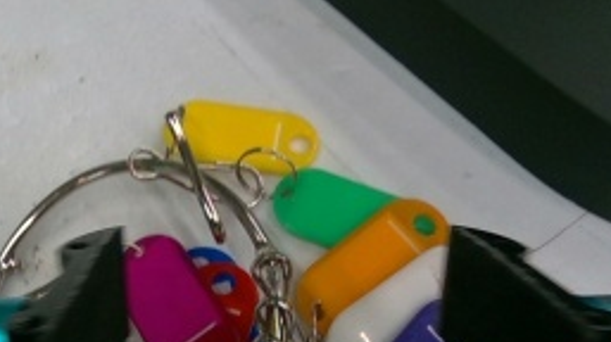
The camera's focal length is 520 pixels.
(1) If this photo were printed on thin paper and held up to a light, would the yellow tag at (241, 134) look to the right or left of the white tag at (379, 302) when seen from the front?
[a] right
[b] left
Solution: b
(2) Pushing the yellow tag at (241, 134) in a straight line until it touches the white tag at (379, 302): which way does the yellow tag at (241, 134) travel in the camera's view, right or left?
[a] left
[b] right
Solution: b
